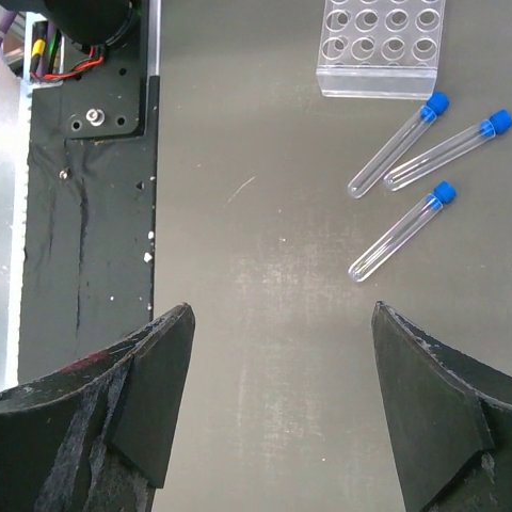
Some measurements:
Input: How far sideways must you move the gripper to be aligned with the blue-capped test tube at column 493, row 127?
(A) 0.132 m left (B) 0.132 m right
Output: B
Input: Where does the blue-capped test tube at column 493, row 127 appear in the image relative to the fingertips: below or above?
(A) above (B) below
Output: A
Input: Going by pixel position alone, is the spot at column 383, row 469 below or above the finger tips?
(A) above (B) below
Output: B
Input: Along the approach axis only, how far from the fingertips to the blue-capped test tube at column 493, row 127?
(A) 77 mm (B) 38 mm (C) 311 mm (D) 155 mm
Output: D
